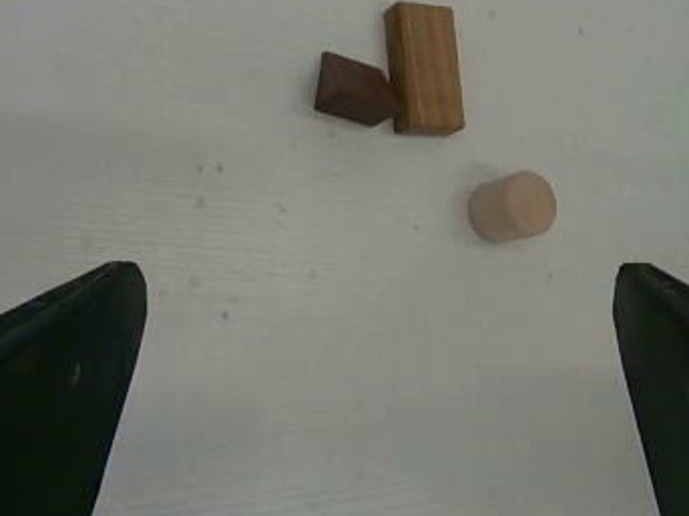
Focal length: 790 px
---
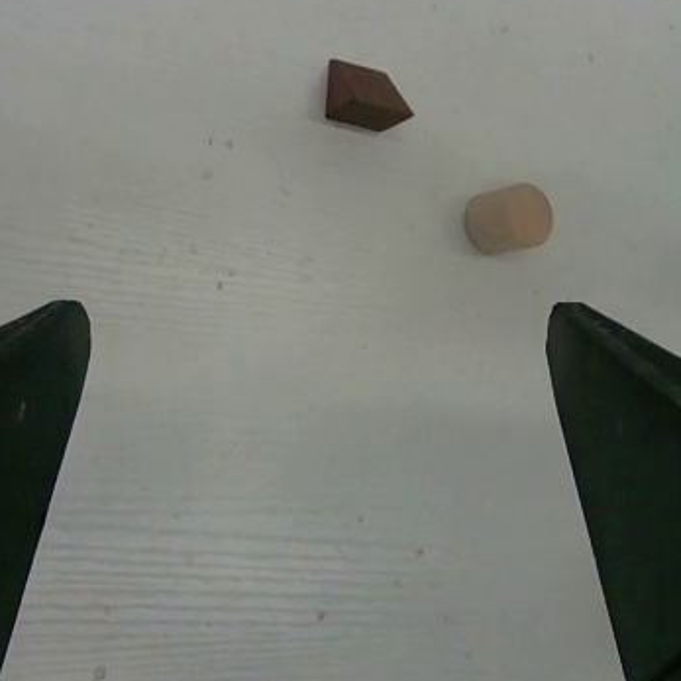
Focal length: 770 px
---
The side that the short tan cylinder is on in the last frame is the right.
